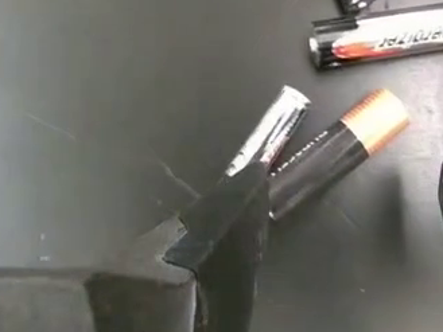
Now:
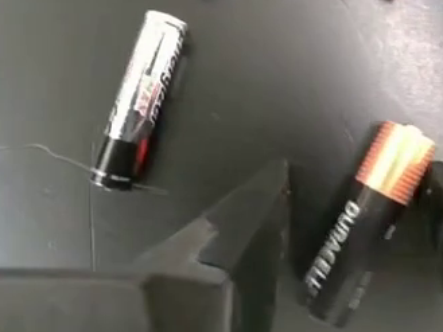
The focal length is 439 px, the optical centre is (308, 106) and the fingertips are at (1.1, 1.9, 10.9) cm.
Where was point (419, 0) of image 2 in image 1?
out of view
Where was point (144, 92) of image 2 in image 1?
[267, 149]
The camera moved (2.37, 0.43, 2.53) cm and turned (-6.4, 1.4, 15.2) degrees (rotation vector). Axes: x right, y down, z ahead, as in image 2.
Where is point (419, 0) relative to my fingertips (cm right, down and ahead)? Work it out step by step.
Match in image 1: out of view, so can't triangulate
Estimated depth ≈ 11.0 cm
Right of the camera = (x − centre x) × depth / focal length = (419 − 308) × 11.0 / 439 = 2.8 cm
Down from the camera = (y − centre y) × depth / focal length = (0 − 106) × 11.0 / 439 = -2.7 cm
Offset = (right, down, depth) − fingertips = (2.8, -2.7, 11.0) − (1.1, 1.9, 10.9) = (1.7, -4.6, 0.1) cm
Is that point where the fingertips would close? no
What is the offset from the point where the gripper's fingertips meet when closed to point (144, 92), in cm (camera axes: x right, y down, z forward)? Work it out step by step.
Match in image 1: (267, 149)
Lens distortion: small
Without the rotation = (267, 149) rotated by (6.4, -1.4, -15.2) degrees = (263, 111)
Parallax in x = 263 − 144 = 119 px
Pixels from centre = 263 − 308 = -45 px
Depth = (focal length × move right − pixels from centre × move ahead) / parallax = (439 × 2.37 − (-45) × 2.53) / 119 = (1040.43 − (-113.85)) / 119 = 1154.28 / 119 = 9.7 cm
Right of the camera = (x − centre x) × depth / focal length = (144 − 308) × 9.7 / 439 = -3.6 cm
Down from the camera = (y − centre y) × depth / focal length = (92 − 106) × 9.7 / 439 = -0.3 cm
Offset = (right, down, depth) − fingertips = (-3.6, -0.3, 9.7) − (1.1, 1.9, 10.9) = (-4.7, -2.2, -1.2) cm
Is that point where the fingertips would close? no
